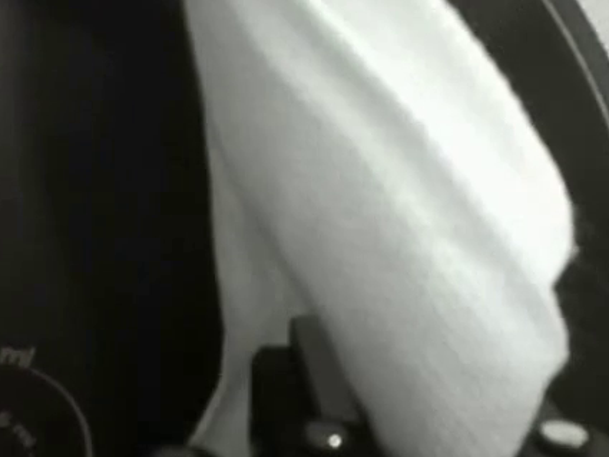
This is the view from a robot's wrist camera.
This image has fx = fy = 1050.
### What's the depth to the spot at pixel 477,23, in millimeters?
224

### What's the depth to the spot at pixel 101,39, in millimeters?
241

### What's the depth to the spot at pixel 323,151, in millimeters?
135

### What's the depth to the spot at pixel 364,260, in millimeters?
135

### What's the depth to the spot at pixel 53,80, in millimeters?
238

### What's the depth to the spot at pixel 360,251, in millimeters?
135

